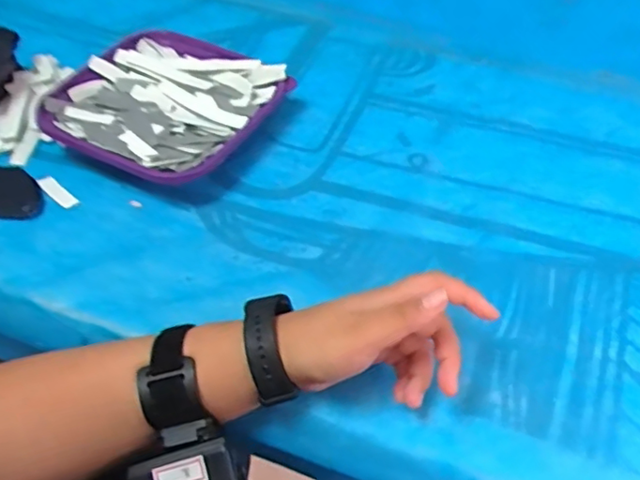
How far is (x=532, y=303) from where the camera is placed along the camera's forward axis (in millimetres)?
464

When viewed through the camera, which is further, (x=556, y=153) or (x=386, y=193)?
(x=556, y=153)

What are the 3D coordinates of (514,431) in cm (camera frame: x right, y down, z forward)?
(12.7, 12.5, 39.0)

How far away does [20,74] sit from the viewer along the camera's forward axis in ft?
1.986

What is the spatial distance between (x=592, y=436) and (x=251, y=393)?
0.223 m

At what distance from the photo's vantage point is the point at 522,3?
857 mm

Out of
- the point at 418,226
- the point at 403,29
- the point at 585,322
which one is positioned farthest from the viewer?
the point at 403,29

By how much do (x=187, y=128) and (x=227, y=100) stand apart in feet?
0.181

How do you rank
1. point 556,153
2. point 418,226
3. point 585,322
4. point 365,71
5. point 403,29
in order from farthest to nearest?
point 403,29
point 365,71
point 556,153
point 418,226
point 585,322

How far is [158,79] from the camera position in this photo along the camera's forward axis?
1.902ft

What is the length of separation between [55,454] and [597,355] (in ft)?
1.215

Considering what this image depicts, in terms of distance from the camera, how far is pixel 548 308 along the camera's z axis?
0.462 m

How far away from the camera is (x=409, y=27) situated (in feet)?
2.544

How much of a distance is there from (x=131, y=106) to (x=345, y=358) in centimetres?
33.7

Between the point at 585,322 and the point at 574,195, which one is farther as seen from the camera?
the point at 574,195

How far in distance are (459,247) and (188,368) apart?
9.73 inches

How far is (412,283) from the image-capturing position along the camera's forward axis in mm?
363

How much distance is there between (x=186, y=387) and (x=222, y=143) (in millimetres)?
237

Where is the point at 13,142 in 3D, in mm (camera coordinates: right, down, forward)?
(-281, -90, 550)

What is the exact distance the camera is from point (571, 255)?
49.6 centimetres

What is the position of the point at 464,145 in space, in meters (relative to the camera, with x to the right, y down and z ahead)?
(0.143, -0.093, 0.592)

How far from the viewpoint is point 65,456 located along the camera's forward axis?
0.368m

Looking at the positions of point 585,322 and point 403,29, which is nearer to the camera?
point 585,322
